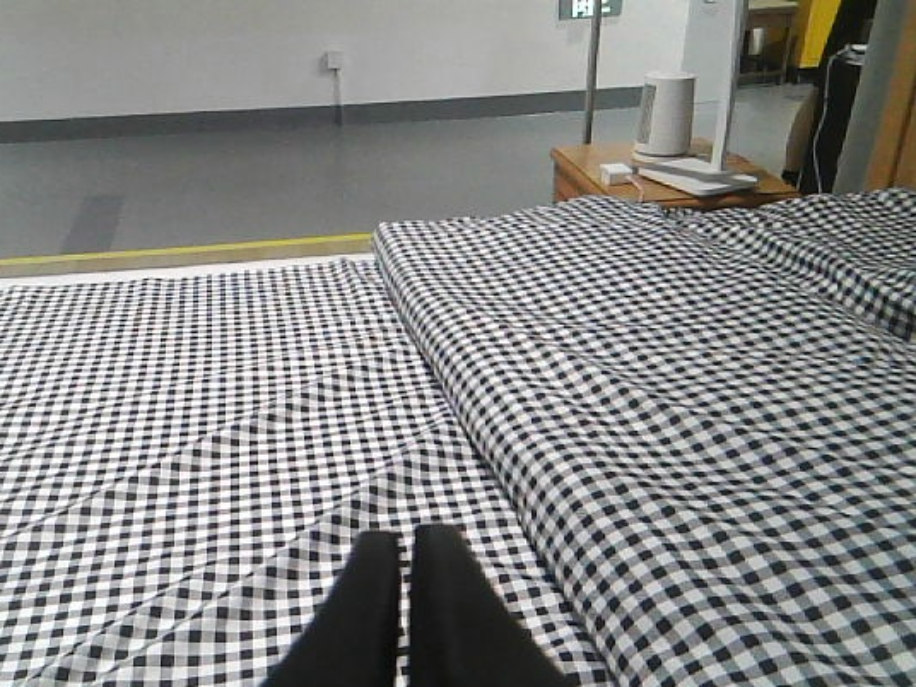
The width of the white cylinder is 0.11 m.
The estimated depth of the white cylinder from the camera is 1.92 m.
